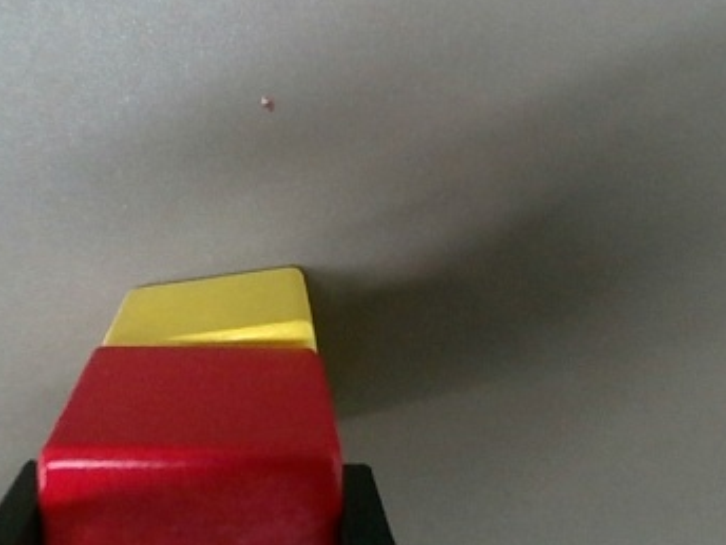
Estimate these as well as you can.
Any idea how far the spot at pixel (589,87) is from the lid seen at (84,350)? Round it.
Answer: I can't see the lid here.
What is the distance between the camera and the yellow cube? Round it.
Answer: It's 20 cm away.
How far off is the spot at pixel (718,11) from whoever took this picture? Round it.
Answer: The depth is 22 cm.
